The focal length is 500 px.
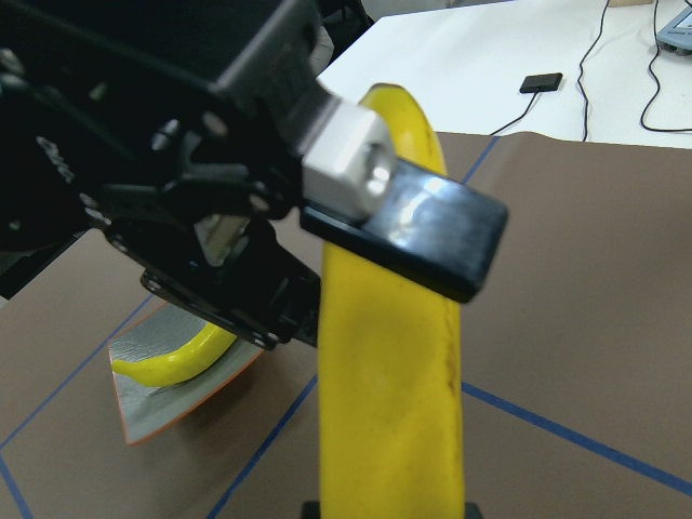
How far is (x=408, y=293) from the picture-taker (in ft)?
0.40

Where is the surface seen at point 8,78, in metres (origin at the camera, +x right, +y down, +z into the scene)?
(-0.074, -0.039, 0.109)

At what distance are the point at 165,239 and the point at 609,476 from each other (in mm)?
415

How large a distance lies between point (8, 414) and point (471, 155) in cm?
83.8

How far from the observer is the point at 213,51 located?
0.280 feet

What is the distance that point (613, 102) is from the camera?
35.11 inches

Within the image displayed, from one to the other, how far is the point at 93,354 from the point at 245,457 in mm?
397

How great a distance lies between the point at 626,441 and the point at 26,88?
0.48 metres

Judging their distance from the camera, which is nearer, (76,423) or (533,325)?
(533,325)

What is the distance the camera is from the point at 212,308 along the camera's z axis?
0.17m

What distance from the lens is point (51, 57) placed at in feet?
0.32

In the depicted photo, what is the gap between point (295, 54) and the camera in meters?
0.09

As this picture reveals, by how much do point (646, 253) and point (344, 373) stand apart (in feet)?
1.72

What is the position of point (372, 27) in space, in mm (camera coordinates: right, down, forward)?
(84, -738, 1598)

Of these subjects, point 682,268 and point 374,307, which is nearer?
point 374,307

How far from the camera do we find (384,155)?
9.8cm

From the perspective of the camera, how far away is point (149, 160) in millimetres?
110

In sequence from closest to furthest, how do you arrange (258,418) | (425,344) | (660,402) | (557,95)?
(425,344), (660,402), (258,418), (557,95)

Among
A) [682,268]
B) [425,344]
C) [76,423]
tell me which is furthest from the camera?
[76,423]

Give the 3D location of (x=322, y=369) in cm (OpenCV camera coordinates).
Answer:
(-0.6, 2.8, 12.4)

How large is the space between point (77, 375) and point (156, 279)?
0.73 metres

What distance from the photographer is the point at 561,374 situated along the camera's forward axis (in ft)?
1.58

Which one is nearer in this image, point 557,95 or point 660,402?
point 660,402
